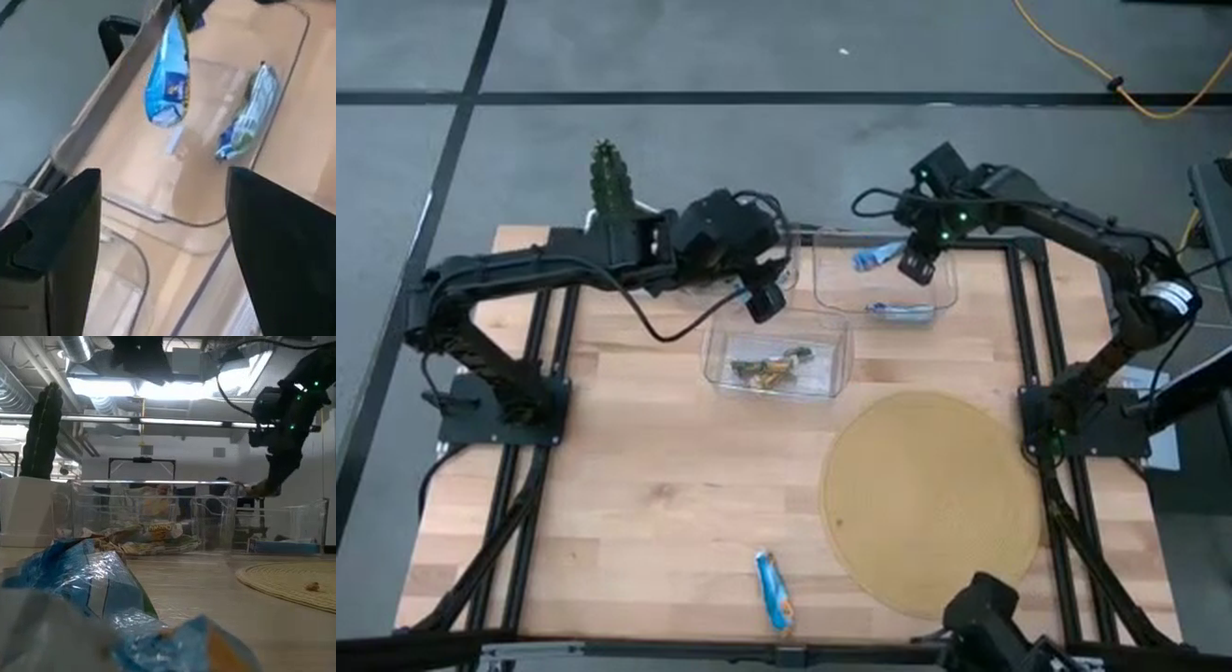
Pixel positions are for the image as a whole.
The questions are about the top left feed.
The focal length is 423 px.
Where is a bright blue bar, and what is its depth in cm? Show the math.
Pixel: (168, 85)
Edge pixels: (160, 127), (179, 15)
Size in pixels = √((179 - 160)² + (127 - 15)²) = 114 px
Actual size ≈ 9.9 cm
Distance from the camera = focal length · actual size / size in pixels = 423 · 9.9 / 114 = 36.7 cm
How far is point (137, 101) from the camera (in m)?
0.51
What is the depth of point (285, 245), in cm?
7.2
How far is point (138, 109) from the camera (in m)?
0.51
